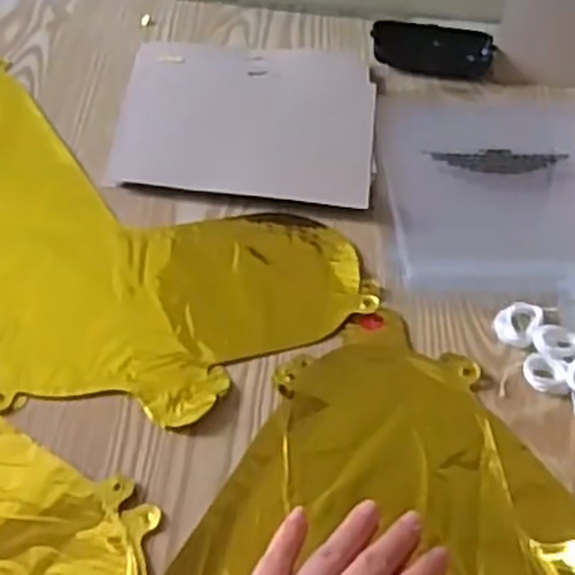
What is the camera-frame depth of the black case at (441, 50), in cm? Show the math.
Opposite edges: (373, 42), (493, 60)
Physical size across the line of sight ≈ 11.1 cm
Apparent size = √((493 - 373)² + (60 - 42)²) = 121 px
Focal length ≈ 870 px
Depth = focal length × physical size / apparent size = 870 × 11.1 / 121 = 79.8 cm
